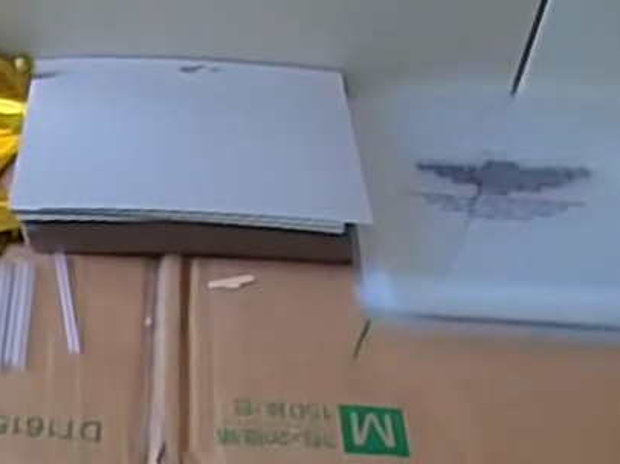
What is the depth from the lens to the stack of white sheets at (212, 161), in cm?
66.5
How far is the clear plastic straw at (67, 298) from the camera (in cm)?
59.4
